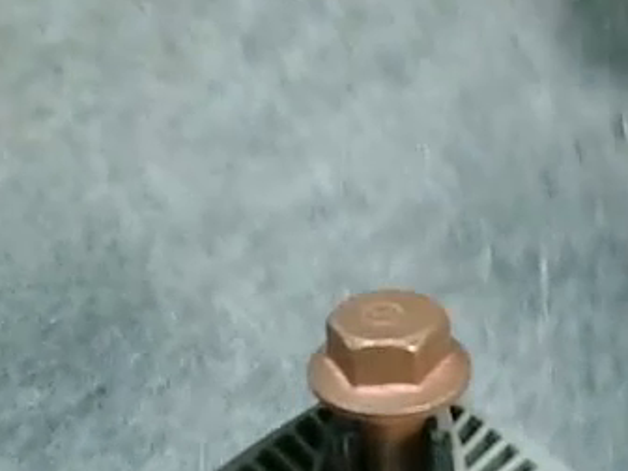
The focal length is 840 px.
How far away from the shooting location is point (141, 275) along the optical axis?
0.27 m

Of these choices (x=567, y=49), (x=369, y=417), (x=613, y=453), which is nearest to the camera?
(x=369, y=417)

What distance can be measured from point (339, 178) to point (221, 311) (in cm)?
5.4

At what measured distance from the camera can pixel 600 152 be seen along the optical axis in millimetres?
247

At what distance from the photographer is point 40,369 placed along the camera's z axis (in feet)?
0.88

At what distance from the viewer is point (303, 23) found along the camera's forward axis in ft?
0.90

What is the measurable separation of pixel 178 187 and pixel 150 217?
0.50 inches

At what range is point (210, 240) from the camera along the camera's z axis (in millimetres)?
265

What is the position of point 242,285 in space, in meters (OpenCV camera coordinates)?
(-0.022, 0.015, 0.261)

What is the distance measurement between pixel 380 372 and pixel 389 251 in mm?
134

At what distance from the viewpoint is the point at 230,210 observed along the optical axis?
266 mm

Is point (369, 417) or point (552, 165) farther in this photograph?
point (552, 165)

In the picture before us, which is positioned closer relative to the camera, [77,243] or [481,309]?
[481,309]

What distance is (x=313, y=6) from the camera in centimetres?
27.4

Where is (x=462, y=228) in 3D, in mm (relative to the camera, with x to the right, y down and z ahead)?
(44, -2, 250)

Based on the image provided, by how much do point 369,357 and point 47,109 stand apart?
197 mm

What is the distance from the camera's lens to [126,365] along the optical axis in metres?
0.26

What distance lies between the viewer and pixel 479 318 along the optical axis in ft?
0.80

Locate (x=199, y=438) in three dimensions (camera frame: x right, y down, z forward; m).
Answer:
(-0.034, 0.061, 0.254)

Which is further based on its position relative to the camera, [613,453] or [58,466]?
[58,466]

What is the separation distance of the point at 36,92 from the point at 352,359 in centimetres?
20.0

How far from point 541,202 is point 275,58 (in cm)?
9.5

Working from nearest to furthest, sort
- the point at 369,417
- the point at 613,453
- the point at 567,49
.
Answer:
the point at 369,417, the point at 613,453, the point at 567,49
